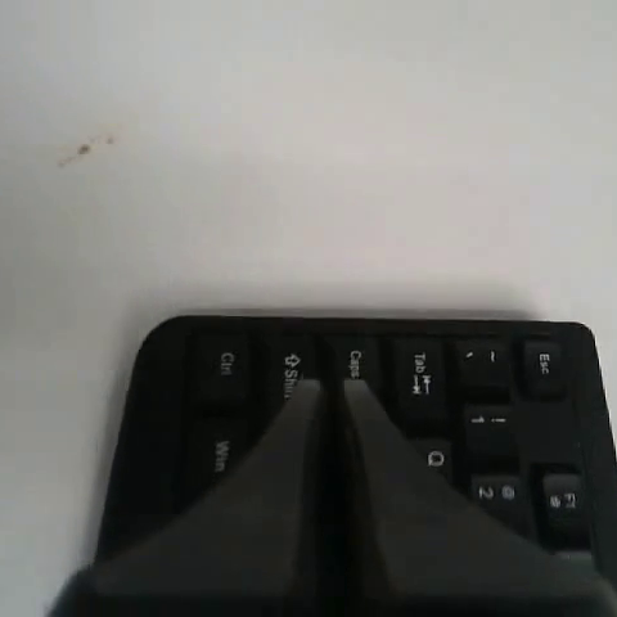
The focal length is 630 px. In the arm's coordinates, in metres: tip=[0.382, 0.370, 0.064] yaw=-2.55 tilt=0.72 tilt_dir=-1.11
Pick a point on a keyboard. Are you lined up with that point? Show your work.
Keyboard: pixel (496, 404)
Spot straight below the gripper: (295, 480)
Error right in the image: about 0.056 m
Error up in the image: about 0.020 m
Image right, in the arm's axes = (cos(yaw), sin(yaw)) = (cos(-2.55), sin(-2.55)) = (-0.830, -0.558)
Image up, in the arm's axes = (-sin(yaw), cos(yaw)) = (0.558, -0.830)
Move = error right * image right + error up * image up = 0.056 * (-0.830, -0.558) + 0.020 * (0.558, -0.830) = (-0.035, -0.048) m
Target = tip + move = (0.382, 0.370) + (-0.035, -0.048) = (0.347, 0.322) m
Length of the move = sqrt((-0.035)^2 + (-0.048)^2) = 0.059 m
Lined up (within 0.02 m)? 0.059 >= 0.02, so no
